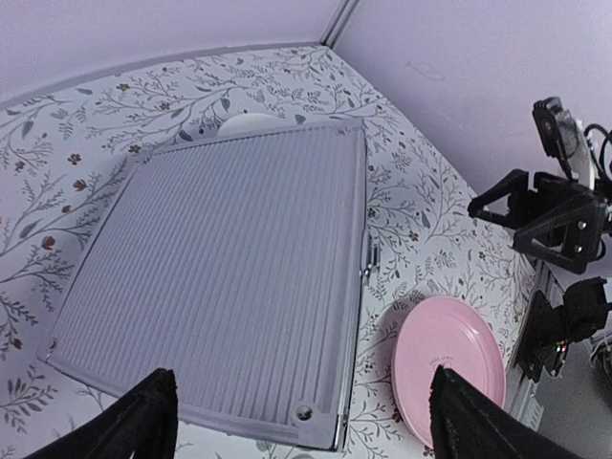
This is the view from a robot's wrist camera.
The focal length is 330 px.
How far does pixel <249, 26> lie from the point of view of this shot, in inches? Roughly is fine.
Around 21 inches.
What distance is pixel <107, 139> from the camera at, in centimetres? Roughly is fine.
Around 33 centimetres.
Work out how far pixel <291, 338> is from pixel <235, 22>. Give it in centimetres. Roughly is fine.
Around 57 centimetres.
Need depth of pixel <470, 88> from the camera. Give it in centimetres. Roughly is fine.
Around 57 centimetres.
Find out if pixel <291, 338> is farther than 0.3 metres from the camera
No.
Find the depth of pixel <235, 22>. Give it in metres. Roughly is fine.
Around 0.51 metres.
